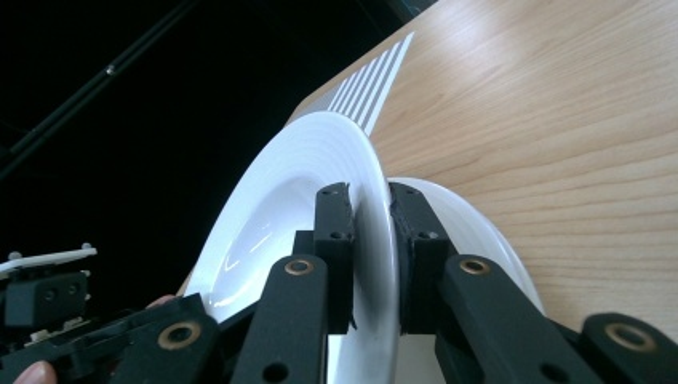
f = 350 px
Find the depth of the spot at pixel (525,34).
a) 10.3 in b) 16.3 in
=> a
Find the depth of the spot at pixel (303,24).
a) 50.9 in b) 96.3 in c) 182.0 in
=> a
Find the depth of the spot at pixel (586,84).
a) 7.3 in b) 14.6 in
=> a
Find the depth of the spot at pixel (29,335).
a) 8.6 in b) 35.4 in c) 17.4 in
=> a
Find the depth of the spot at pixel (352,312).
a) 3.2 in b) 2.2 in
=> a
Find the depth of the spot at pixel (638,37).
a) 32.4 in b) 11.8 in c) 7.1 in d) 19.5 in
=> c
